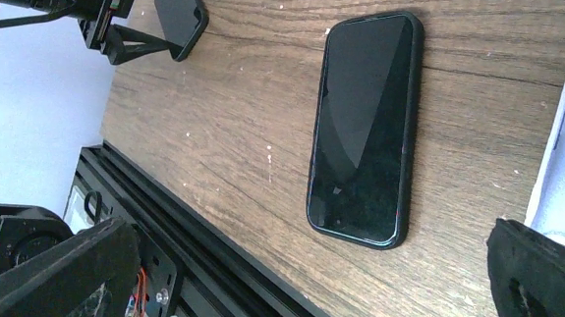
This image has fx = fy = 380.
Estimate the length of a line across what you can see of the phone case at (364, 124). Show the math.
True size ≈ 15.1 cm
Edges: (354, 242), (375, 15)
Size in pixels = √((375 - 354)² + (242 - 15)²) = 228 px
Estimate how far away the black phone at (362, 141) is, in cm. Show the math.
True size ≈ 15.1 cm
Edges: (354, 241), (374, 14)
Size in pixels = √((374 - 354)² + (241 - 14)²) = 228 px
Depth = focal length · true size / size in pixels = 380 · 15.1 / 228 = 25.2 cm
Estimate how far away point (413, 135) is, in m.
0.235
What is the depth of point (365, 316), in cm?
24.1
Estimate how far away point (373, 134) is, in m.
0.246
